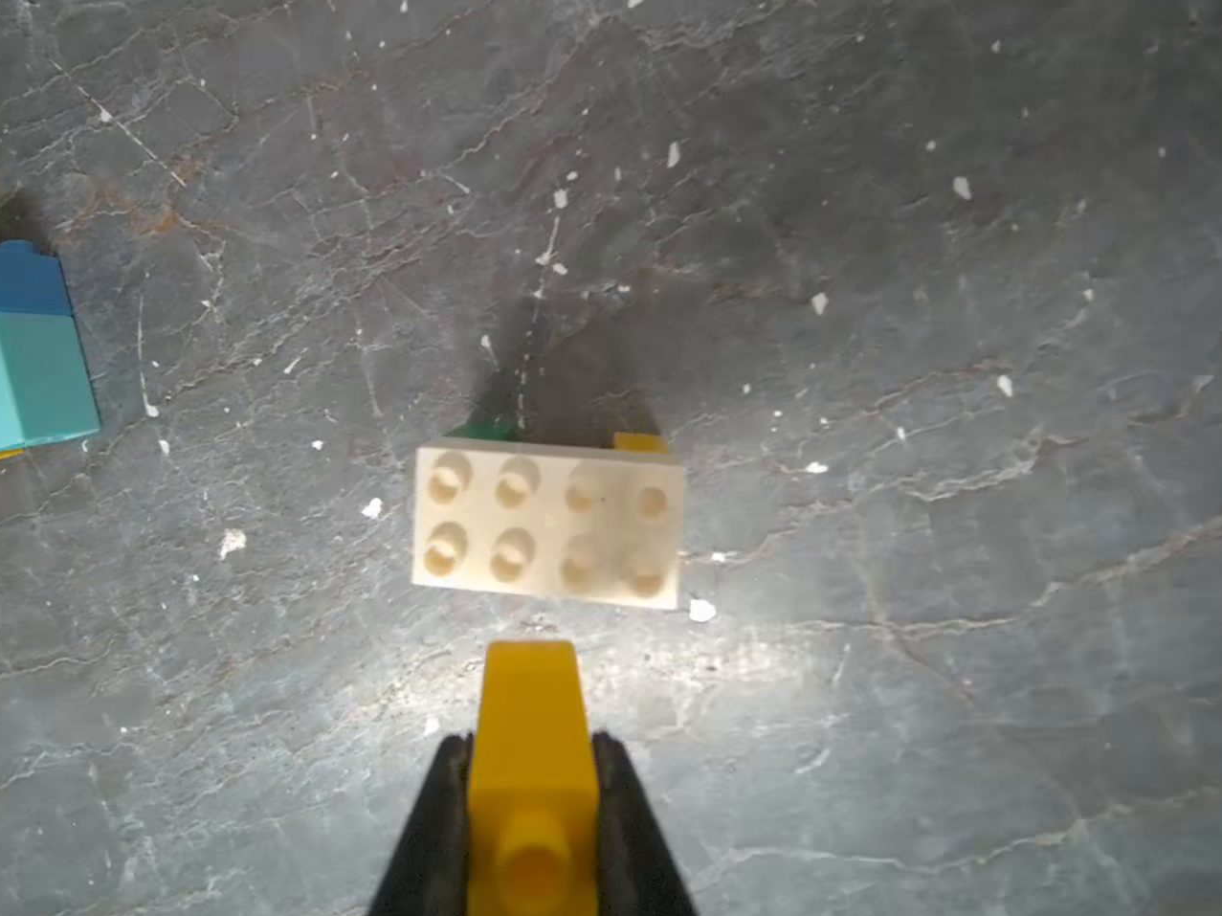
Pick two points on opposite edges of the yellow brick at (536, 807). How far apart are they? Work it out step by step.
Actual size ≈ 1.5 cm
Edge pixels: (468, 807), (597, 807)
Size in the image = 597 - 468 = 129 px
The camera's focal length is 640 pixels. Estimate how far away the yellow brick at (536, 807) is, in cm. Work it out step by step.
Depth = focal length * actual size / size in the image = 640 * 1.5 / 129 = 7.4 cm
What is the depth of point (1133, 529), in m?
0.195
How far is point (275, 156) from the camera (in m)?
0.212
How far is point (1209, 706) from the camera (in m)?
0.196
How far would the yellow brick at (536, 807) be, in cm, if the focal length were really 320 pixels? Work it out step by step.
Depth = focal length * actual size / size in the image = 320 * 1.5 / 129 = 3.7 cm
